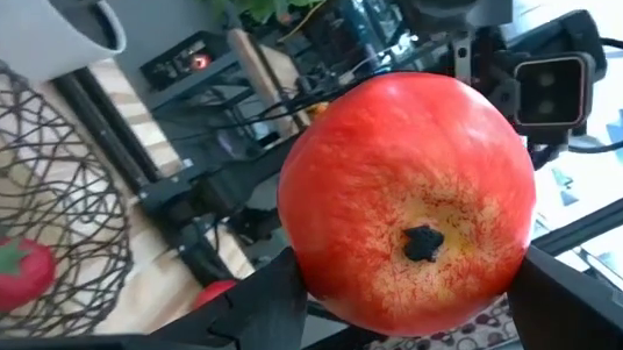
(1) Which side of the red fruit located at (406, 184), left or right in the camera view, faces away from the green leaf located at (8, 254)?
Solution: right
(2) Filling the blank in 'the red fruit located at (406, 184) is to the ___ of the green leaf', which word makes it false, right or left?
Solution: left
